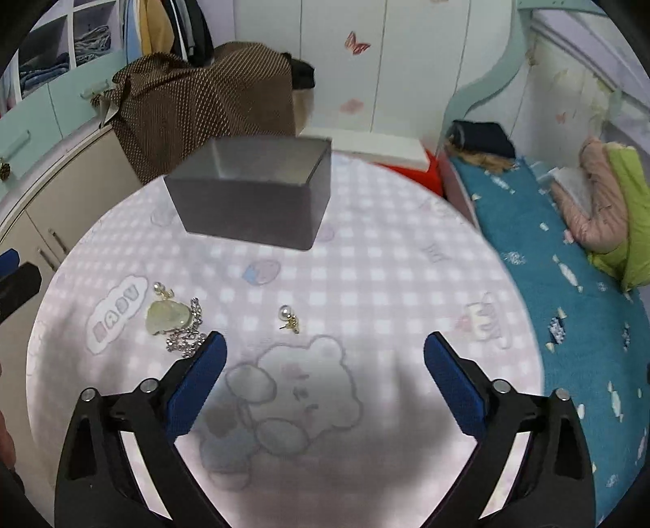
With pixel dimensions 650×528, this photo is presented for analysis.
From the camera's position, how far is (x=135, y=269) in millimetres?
206

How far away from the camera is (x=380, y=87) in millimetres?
1003

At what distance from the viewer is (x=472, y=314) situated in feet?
0.58

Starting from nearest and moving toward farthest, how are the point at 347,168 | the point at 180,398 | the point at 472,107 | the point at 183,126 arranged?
1. the point at 180,398
2. the point at 347,168
3. the point at 183,126
4. the point at 472,107

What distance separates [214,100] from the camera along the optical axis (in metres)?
0.49

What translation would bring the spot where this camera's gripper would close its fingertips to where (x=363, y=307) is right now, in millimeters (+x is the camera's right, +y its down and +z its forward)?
(28, -5, 56)

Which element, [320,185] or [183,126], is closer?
[320,185]

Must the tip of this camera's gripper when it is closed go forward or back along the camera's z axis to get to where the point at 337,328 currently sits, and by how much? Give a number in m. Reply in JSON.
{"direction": "forward", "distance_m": 0.045}

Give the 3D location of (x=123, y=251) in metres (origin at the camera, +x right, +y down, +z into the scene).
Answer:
(-0.233, -0.016, 0.222)

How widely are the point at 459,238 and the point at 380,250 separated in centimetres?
9.2

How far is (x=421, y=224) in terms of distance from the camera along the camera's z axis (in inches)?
9.68

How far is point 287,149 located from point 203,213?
108 mm

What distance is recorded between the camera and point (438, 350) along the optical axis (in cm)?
8.9

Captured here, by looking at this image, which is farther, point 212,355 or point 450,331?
point 450,331

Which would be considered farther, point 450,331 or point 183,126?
point 183,126

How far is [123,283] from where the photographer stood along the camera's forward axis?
19.4 cm

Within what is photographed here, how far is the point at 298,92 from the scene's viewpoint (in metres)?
1.04

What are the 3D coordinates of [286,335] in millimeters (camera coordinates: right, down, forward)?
(-27, 49, 170)

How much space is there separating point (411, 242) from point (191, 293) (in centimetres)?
20.4

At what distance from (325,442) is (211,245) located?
19.6 centimetres

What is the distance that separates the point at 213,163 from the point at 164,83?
54.7cm

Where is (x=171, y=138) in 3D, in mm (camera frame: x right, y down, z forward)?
(-470, -387, 592)

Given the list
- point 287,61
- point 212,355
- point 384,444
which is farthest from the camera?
point 287,61

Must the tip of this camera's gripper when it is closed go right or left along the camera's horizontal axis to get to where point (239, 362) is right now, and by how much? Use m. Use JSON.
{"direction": "left", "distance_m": 0.060}

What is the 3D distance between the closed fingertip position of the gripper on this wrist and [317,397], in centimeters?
4.9

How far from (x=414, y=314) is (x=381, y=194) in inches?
6.06

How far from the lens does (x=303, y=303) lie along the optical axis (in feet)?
0.61
